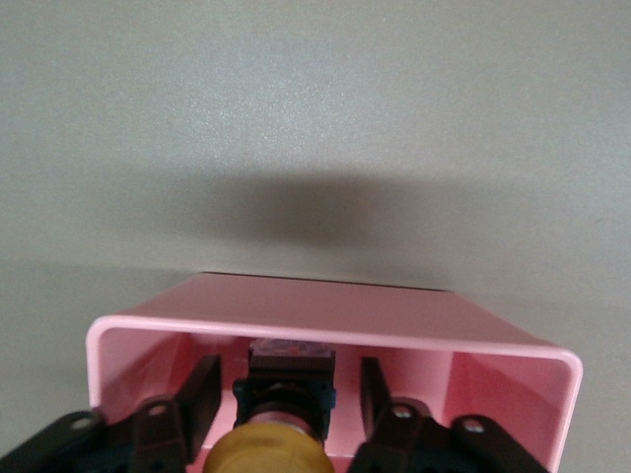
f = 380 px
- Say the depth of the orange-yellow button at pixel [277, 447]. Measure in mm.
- About 101 mm from the camera.
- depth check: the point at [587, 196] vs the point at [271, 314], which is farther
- The point at [587, 196] lies farther out.
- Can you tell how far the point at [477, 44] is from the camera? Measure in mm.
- The depth is 159 mm.
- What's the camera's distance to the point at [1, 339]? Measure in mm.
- About 177 mm.
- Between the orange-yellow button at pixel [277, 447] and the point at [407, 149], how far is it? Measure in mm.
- It's about 126 mm.
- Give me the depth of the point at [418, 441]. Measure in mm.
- 103 mm.
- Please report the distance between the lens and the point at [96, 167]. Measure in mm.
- Roughly 164 mm from the viewpoint.
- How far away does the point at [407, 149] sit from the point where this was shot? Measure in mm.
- It's 167 mm away.
